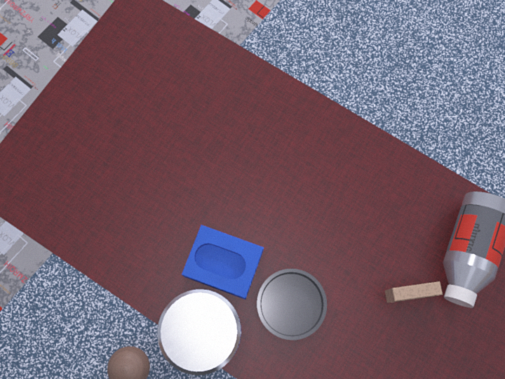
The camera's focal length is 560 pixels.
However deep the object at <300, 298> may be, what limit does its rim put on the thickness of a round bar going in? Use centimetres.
6.7 centimetres
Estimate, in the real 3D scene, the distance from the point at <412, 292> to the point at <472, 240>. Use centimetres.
8.2 centimetres
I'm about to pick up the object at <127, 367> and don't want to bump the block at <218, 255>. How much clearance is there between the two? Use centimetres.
8.6 centimetres
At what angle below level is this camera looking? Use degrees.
76 degrees
